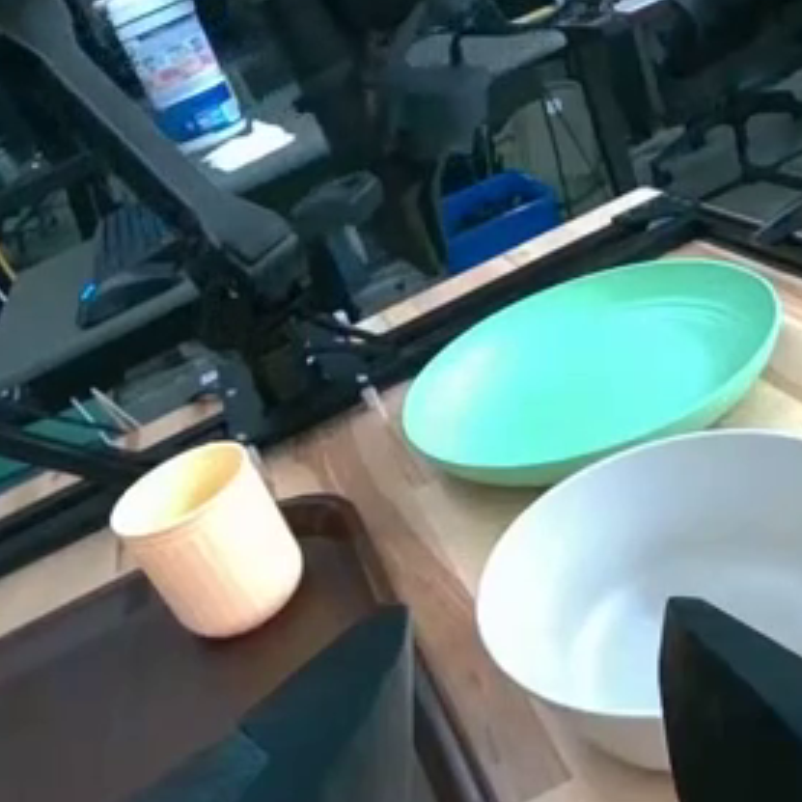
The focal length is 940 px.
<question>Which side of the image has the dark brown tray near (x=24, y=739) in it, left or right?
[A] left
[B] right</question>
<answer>A</answer>
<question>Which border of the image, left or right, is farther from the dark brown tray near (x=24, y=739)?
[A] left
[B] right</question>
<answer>B</answer>
